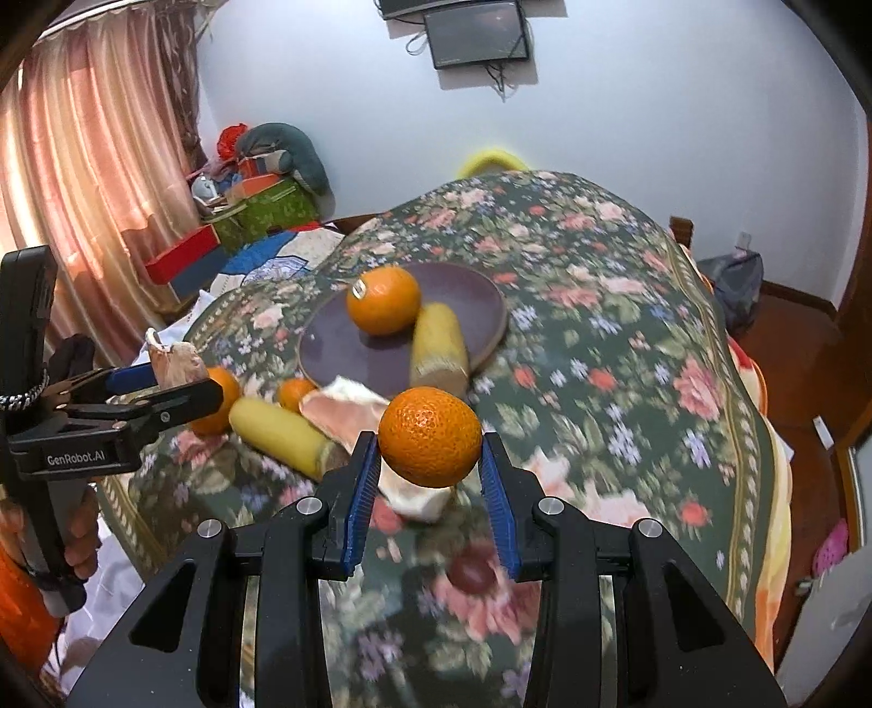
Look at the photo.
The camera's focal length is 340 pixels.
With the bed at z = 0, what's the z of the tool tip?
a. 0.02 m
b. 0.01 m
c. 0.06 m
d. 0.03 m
c
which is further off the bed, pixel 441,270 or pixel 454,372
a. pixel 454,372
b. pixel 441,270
a
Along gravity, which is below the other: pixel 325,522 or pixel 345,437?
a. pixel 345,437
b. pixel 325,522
a
